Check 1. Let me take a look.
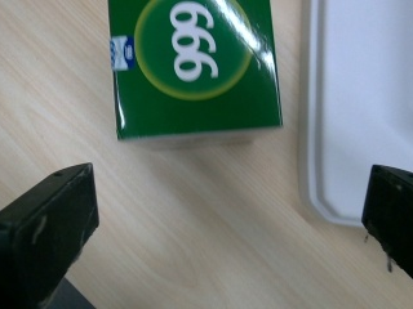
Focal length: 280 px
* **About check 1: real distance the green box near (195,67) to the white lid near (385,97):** 12.9 centimetres.
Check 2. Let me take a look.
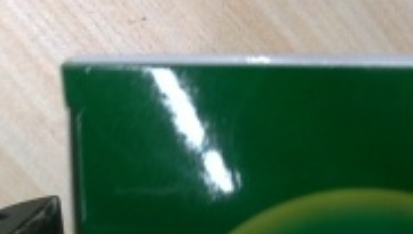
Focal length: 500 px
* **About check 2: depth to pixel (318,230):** 6.3 centimetres.
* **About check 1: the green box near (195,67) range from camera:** 12.6 centimetres.
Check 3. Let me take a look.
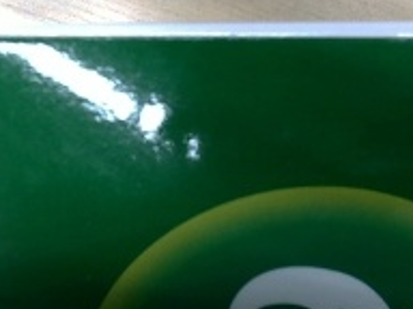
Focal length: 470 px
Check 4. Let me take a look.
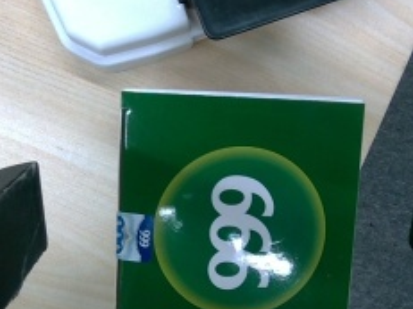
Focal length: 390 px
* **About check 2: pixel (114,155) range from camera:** 6.8 centimetres.
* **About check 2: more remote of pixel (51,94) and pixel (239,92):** Pixel (51,94).
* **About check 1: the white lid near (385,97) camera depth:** 17.8 centimetres.
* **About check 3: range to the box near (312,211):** 4.5 centimetres.
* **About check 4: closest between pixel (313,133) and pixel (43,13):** Pixel (313,133).
